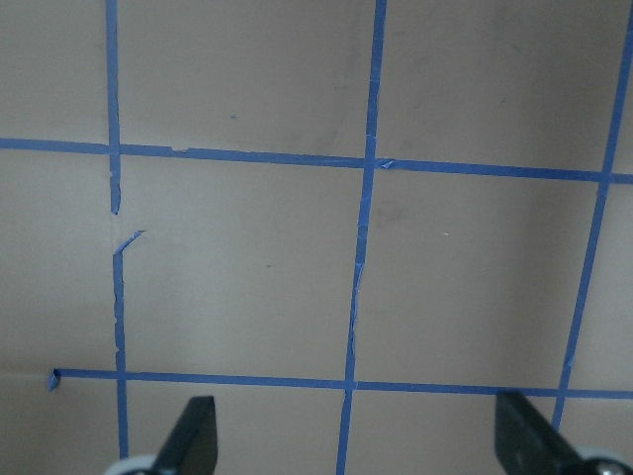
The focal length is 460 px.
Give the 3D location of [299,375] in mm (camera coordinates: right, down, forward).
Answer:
(-20, 146, 492)

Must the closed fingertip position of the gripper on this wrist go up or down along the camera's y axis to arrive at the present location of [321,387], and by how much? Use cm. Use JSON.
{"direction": "down", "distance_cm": 10.2}

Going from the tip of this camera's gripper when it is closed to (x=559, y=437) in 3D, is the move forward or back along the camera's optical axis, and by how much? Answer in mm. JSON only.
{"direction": "back", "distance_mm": 45}

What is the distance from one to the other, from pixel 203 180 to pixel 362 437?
0.328 m

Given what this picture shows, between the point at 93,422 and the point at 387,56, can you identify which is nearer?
the point at 387,56

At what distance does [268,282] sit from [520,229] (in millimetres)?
259

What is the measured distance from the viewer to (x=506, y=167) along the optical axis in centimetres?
44.5

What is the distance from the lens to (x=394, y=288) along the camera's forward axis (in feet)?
1.548

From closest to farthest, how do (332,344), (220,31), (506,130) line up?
(220,31) < (506,130) < (332,344)

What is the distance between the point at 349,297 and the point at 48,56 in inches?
14.18

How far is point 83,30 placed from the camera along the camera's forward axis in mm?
408

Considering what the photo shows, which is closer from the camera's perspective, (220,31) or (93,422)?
(220,31)

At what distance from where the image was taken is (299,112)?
429mm

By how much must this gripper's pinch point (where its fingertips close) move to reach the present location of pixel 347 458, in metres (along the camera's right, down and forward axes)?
(0.021, 0.190, 0.357)

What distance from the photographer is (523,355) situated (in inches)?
19.40

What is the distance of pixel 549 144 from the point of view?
44.2cm

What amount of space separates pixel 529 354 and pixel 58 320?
495 millimetres

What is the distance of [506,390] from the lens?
0.502m

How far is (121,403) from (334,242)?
0.289 meters

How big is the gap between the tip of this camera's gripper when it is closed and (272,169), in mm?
312

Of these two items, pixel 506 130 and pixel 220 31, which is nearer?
pixel 220 31

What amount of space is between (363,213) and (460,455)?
0.302 m

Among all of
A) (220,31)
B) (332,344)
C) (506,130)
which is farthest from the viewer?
(332,344)

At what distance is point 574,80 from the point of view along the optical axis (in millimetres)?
428

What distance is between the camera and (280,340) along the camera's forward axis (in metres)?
0.482

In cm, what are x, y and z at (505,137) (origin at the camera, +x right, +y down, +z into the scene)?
(18.0, -9.7, 43.9)

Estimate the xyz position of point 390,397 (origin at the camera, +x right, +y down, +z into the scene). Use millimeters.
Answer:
(79, 172, 500)
